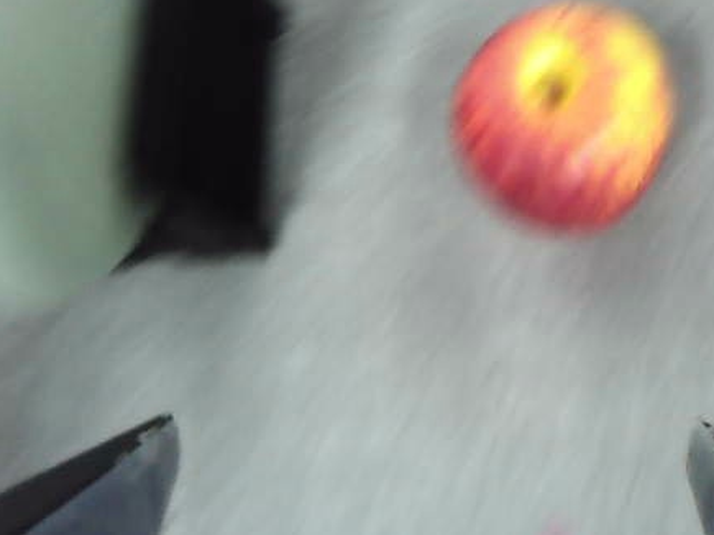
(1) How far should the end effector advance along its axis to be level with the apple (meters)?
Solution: 0.135 metres
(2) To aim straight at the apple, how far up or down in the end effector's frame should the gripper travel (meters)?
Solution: Up: 0.040 metres
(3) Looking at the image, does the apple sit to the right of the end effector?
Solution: Yes
